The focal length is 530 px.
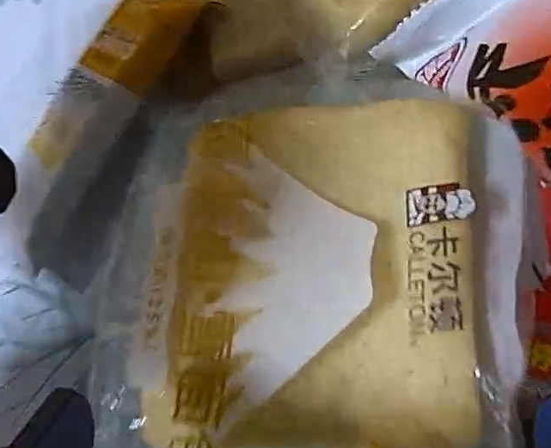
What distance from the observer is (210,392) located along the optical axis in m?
0.131

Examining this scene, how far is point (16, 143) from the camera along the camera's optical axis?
234mm

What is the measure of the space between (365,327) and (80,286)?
0.419ft

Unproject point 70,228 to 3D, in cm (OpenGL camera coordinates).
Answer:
(-8.6, -0.1, -21.0)

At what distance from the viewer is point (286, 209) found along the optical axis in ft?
0.474

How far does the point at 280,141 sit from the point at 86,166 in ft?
0.269

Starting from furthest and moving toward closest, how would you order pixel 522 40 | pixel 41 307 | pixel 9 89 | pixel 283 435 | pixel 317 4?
1. pixel 9 89
2. pixel 41 307
3. pixel 317 4
4. pixel 283 435
5. pixel 522 40

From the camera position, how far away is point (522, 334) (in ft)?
0.389

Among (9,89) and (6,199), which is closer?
(6,199)

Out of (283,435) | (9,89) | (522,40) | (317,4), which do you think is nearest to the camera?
(522,40)

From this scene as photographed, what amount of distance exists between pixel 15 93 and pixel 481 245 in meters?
0.233

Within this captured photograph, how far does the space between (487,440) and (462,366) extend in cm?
1.9

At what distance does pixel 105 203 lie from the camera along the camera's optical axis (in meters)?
0.208

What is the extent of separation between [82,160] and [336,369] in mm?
124

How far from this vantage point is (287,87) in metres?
0.193

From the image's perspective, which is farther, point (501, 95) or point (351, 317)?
point (351, 317)

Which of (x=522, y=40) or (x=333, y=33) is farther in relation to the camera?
(x=333, y=33)

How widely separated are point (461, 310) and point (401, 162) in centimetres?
4.3

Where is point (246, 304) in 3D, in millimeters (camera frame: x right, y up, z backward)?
(-8, -21, -136)

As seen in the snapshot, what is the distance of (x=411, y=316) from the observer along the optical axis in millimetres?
122

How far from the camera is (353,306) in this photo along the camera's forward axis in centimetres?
12.7

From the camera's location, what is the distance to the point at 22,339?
0.679 feet

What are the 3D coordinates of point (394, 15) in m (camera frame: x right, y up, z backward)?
(0.034, 0.061, -0.143)
